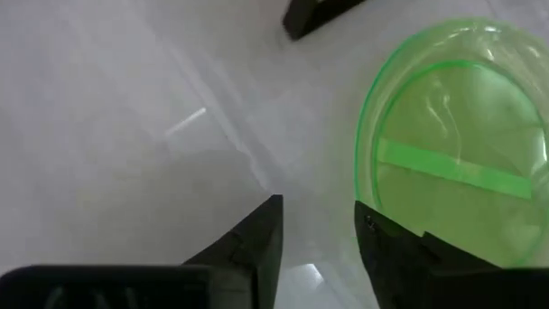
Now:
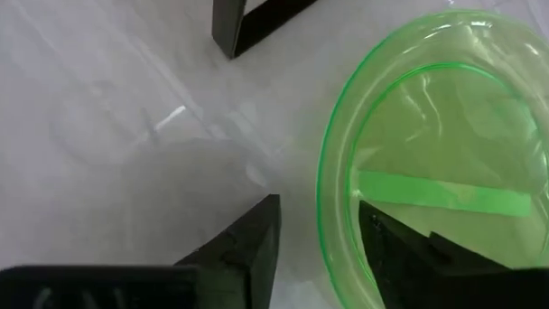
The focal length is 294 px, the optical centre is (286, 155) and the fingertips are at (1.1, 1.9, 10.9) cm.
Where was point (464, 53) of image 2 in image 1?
[477, 54]
